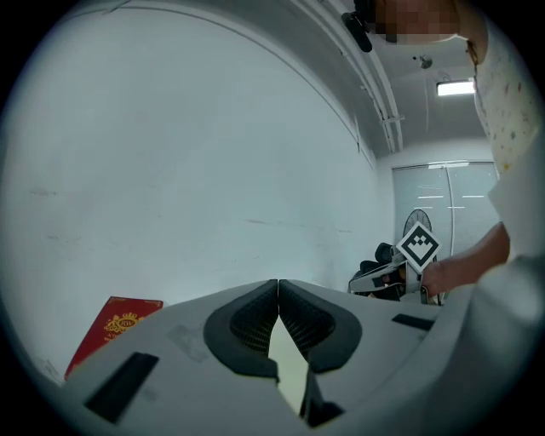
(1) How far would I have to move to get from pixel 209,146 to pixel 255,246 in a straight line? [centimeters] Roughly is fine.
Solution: 37cm
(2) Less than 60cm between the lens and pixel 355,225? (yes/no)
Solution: no
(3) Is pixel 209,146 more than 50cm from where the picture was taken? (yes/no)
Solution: no
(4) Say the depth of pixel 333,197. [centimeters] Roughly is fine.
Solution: 80cm
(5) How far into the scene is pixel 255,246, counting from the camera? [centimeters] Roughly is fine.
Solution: 46cm
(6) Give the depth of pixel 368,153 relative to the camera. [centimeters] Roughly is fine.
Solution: 148cm
